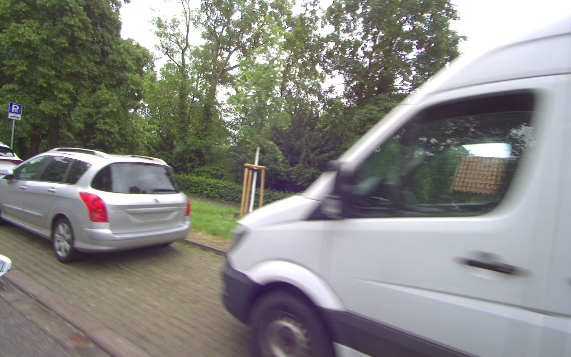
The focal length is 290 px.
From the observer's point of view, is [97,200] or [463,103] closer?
[463,103]

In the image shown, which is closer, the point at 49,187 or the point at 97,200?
the point at 97,200

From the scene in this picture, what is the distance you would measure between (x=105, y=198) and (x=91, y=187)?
0.27 metres

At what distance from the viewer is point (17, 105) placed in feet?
41.7

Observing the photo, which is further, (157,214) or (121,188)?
(157,214)

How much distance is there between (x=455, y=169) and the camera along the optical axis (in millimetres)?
1576

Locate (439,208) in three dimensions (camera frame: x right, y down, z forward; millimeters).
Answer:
(857, 122, 1653)

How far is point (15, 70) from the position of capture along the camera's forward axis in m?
13.2

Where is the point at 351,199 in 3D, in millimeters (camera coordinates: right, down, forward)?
(409, 79, 1864)

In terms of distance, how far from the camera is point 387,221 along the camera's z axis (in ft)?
5.75

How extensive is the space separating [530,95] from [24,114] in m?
18.1

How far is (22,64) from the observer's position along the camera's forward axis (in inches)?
522

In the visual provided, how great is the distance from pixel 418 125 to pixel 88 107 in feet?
59.1

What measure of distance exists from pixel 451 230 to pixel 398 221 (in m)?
0.28

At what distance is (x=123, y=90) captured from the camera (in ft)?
54.9

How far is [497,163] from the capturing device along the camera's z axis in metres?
1.51

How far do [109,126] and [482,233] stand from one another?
58.0 feet

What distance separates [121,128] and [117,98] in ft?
5.44

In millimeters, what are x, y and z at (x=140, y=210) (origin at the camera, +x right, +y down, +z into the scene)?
(-2073, 320, 4153)

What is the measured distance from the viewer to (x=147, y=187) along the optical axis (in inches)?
171

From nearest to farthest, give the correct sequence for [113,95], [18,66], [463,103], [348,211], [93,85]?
[463,103], [348,211], [18,66], [113,95], [93,85]

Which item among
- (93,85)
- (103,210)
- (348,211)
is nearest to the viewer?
(348,211)

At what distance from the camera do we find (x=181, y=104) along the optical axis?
79.4 ft
